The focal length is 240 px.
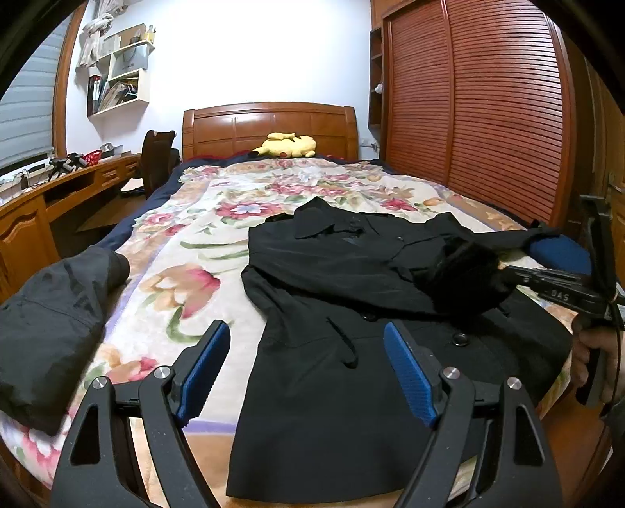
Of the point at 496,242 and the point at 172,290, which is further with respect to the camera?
the point at 496,242

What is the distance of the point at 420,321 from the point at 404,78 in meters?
1.70

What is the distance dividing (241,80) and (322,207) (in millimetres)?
1641

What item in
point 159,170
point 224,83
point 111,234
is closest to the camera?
point 111,234

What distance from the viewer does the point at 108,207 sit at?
1093 mm

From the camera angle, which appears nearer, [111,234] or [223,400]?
[223,400]

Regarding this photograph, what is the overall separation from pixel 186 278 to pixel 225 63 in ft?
6.39

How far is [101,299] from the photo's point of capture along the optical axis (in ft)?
0.87

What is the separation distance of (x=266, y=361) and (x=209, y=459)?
0.387ft

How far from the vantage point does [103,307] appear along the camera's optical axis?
267 millimetres

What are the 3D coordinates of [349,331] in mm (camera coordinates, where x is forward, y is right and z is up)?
(282, 51, -82)

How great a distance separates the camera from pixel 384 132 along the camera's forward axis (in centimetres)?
155.7

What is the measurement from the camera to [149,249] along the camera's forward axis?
19.02 inches

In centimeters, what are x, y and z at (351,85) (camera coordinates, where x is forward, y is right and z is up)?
(166.9, 39.2, 155.0)

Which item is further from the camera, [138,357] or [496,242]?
[496,242]

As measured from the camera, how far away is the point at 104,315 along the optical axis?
265 mm

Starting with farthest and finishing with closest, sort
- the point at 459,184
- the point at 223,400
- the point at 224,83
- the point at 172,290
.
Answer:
the point at 224,83
the point at 459,184
the point at 172,290
the point at 223,400

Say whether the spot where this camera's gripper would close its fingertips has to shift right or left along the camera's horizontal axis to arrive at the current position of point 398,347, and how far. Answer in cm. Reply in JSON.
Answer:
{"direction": "right", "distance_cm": 4.1}

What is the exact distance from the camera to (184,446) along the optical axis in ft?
0.15

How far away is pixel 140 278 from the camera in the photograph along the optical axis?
0.39 metres

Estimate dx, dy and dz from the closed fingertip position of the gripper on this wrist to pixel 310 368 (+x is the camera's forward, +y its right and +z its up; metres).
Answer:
(0.101, 0.005, -0.071)

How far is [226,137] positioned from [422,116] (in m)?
1.39

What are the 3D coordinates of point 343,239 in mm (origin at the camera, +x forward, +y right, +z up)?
(530, 83, 54)

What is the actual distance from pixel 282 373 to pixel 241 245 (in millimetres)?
339

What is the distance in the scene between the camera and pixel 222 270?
16.44 inches

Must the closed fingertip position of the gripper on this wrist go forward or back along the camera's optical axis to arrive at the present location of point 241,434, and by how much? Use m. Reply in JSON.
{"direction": "forward", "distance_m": 0.023}

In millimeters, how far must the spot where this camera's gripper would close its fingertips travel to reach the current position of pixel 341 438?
113
